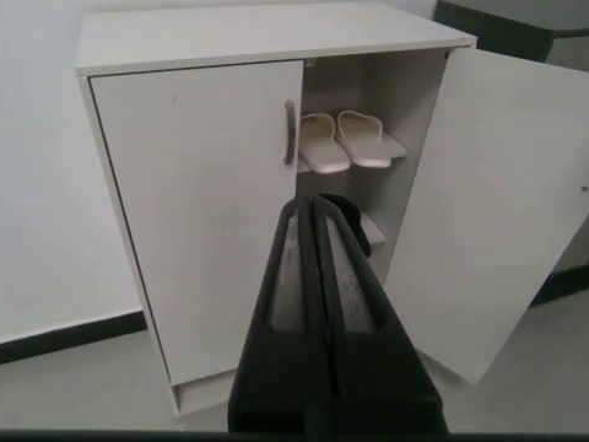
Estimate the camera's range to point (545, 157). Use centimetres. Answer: 51.4 cm
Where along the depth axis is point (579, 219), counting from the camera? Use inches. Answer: 20.7 in
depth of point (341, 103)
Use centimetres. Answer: 79.7 cm
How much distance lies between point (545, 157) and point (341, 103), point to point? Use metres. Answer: 0.388 m
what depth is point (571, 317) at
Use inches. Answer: 43.8 in
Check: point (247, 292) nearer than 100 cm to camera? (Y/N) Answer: Y
